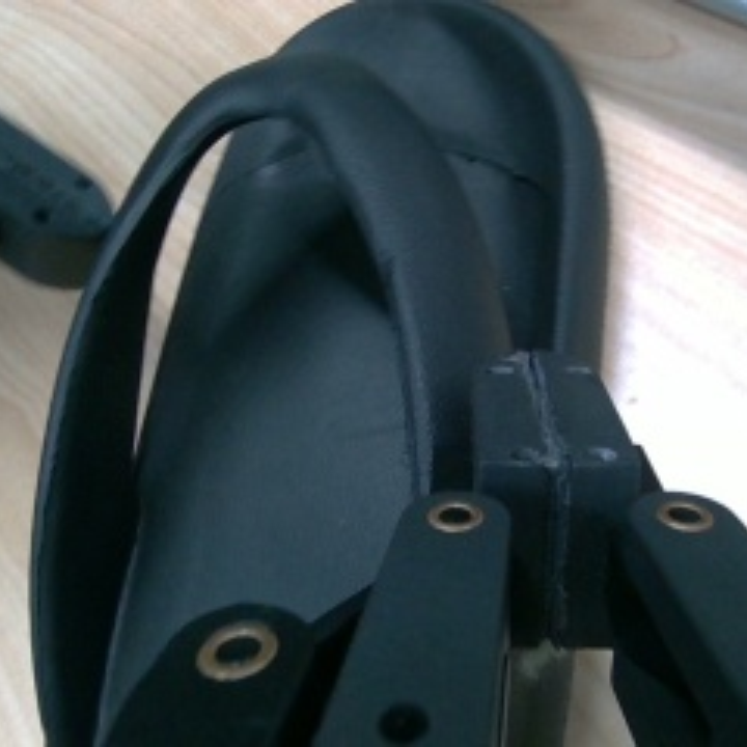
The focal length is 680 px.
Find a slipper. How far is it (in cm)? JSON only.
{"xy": [459, 135], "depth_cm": 19.7}
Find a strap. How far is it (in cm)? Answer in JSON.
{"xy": [309, 88], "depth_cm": 13.1}
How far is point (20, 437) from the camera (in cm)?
20.3
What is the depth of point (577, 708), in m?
0.12
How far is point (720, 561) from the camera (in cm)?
6.4
